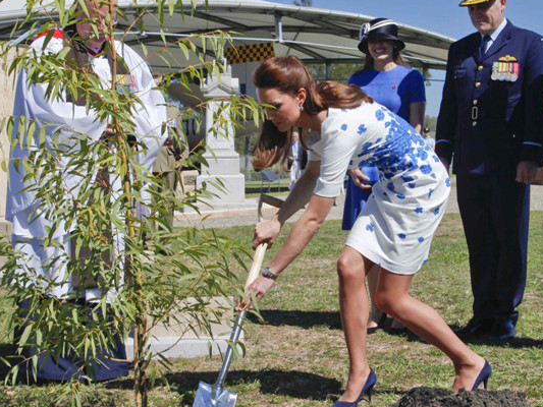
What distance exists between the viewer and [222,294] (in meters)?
2.93

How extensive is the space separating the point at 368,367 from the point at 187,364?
1295 millimetres

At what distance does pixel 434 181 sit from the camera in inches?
131

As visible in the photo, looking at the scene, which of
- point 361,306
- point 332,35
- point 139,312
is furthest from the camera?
point 332,35

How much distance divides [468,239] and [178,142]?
255cm

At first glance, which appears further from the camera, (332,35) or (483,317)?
(332,35)

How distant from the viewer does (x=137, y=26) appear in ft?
9.61

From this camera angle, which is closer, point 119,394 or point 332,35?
point 119,394

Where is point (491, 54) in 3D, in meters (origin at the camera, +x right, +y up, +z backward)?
(1.32, 0.90, -4.43)

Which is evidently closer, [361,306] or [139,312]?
[139,312]

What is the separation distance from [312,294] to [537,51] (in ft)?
9.20

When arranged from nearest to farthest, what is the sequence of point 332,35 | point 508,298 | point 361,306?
point 361,306 → point 508,298 → point 332,35

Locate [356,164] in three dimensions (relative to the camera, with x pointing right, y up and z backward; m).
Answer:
(0.38, 0.18, -3.40)

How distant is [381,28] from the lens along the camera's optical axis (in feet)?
15.9

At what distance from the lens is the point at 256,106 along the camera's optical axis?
282cm

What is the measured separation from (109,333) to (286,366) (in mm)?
1592

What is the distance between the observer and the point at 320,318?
17.6 ft

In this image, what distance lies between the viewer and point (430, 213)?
10.9 ft

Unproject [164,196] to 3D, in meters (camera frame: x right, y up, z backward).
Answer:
(-0.39, 0.03, -2.81)

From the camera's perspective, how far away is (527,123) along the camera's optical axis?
4306mm

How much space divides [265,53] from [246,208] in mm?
8865

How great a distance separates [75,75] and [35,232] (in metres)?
1.64

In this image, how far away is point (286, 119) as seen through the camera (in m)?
3.20
